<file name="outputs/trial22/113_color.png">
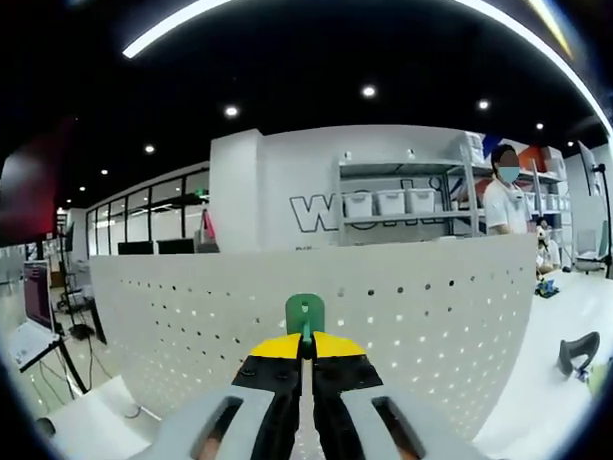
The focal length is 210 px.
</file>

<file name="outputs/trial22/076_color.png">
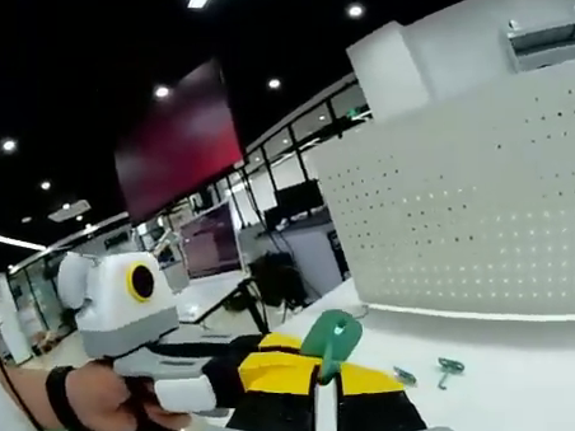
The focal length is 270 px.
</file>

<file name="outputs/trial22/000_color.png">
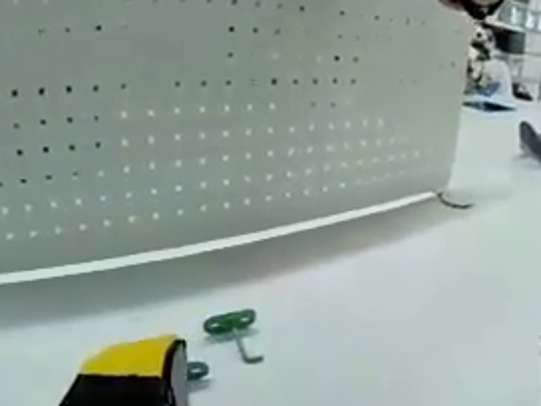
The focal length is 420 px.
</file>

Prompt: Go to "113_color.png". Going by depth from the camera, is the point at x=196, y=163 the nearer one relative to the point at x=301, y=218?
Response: No

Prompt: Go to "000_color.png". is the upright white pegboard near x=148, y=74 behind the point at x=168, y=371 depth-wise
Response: Yes

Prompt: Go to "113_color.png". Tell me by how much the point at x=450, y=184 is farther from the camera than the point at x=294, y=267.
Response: Approximately 211.1 centimetres.

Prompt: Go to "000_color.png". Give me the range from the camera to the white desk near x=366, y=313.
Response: It's about 36.3 centimetres away.

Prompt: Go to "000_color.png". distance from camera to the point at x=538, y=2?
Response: 359.8 centimetres, roughly.

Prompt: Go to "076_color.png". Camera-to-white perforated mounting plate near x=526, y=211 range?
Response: Approximately 26.0 centimetres.

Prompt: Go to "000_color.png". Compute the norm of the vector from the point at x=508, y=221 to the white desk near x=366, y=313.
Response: roughly 30.7 centimetres

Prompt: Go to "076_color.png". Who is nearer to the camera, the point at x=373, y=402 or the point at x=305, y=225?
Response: The point at x=373, y=402 is closest.

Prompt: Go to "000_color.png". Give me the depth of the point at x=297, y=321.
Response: The camera is 35.5 centimetres from the point at x=297, y=321.

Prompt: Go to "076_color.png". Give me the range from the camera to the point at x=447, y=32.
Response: About 191.2 centimetres from the camera.

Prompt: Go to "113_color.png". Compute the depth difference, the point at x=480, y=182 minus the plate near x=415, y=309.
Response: 189.3 centimetres.

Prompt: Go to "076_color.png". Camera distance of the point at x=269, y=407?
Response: I'd estimate 6.6 centimetres.

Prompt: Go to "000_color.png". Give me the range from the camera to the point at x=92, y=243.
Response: That's 39.4 centimetres.

